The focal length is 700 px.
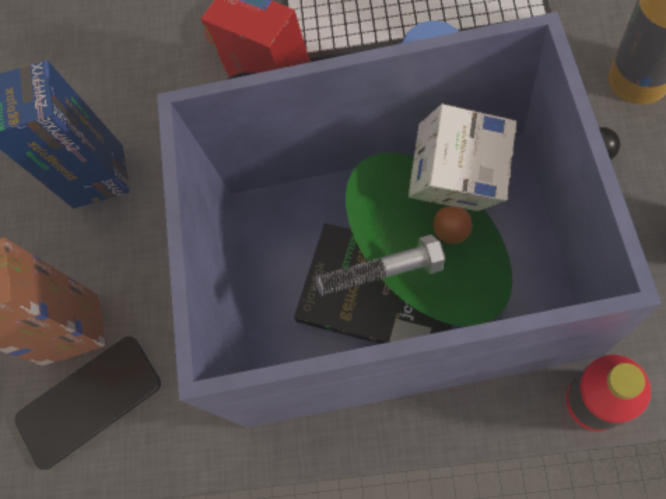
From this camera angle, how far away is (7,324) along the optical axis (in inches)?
27.91

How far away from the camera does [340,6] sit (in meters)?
0.948

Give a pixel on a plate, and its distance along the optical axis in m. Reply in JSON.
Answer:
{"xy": [398, 228], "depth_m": 0.753}

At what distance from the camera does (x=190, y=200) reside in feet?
2.266

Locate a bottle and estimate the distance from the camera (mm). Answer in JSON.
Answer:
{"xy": [609, 393], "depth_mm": 634}

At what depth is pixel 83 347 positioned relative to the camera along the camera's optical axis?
32.59 inches

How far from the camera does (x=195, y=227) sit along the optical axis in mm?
687

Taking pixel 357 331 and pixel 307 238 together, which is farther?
pixel 307 238

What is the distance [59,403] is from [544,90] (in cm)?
64.2

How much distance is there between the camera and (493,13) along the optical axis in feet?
2.987

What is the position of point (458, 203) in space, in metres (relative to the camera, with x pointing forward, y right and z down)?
(0.742, 0.134, -0.050)

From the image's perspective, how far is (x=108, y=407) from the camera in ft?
2.665

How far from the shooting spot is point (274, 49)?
0.784 metres

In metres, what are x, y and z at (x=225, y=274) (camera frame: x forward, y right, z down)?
(0.775, -0.117, 0.027)

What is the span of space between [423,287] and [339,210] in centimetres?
18.4

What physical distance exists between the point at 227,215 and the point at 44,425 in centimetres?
31.1

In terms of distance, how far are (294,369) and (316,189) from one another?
1.121ft

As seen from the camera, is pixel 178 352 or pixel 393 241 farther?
pixel 393 241
